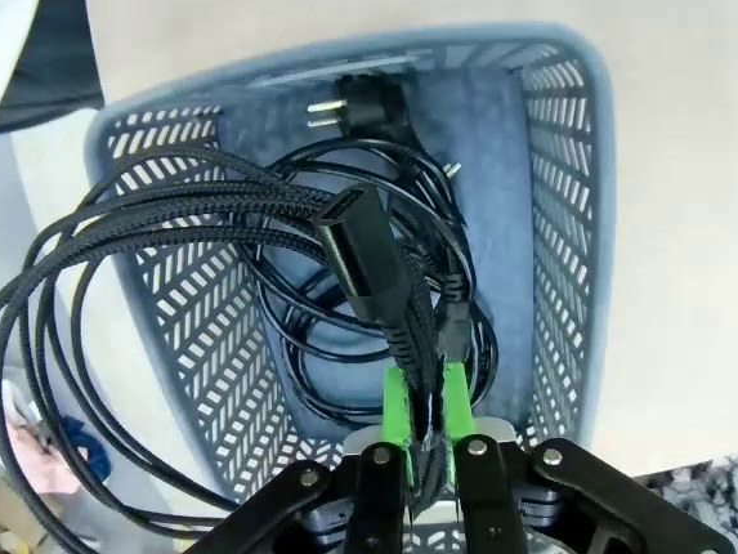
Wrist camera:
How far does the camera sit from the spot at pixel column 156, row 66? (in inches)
Maybe 11.2 inches.
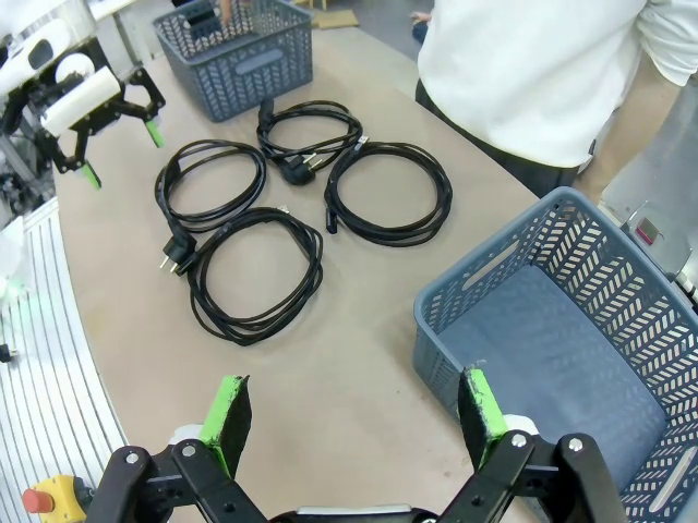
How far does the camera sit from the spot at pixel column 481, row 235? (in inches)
Maybe 18.6 inches.
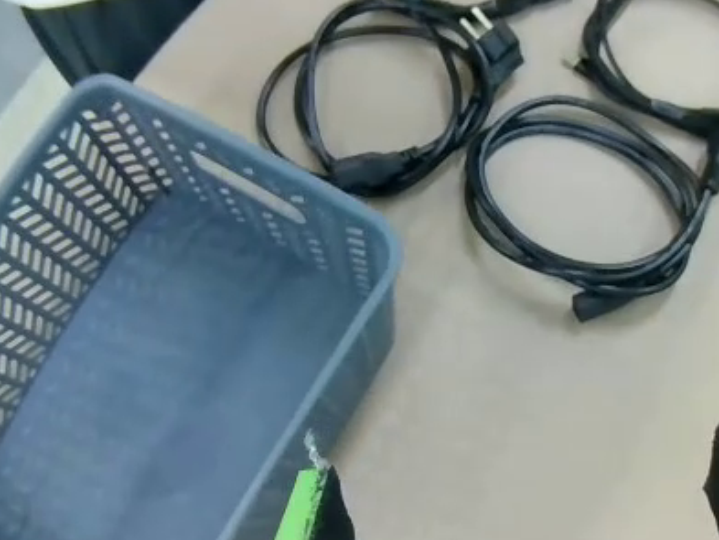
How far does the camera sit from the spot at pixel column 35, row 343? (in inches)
Maybe 16.5 inches.
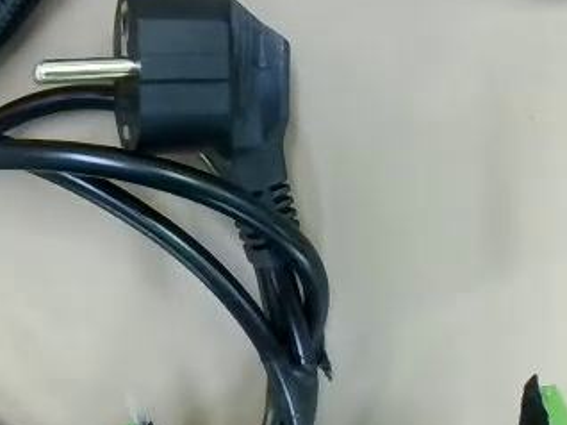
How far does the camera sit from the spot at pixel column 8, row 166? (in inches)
Maybe 5.3 inches.
